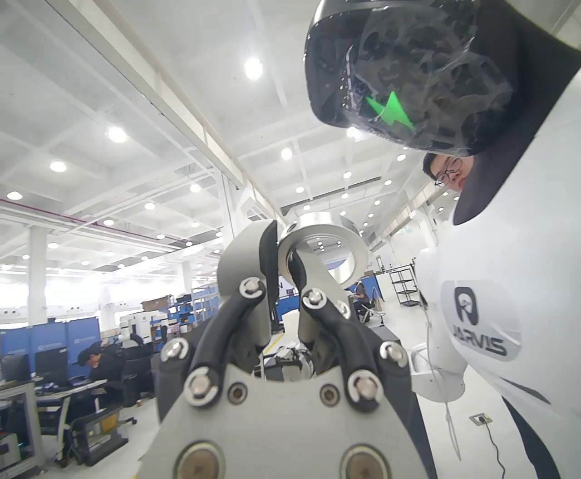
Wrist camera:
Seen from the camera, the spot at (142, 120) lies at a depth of 3.44 metres.
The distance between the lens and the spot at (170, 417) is 0.05 metres.
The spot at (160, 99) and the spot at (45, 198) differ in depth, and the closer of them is the spot at (160, 99).
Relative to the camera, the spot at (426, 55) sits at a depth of 0.17 metres.
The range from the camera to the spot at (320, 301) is 0.08 metres.
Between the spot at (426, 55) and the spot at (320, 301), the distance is 0.22 metres.
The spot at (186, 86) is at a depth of 3.26 metres.
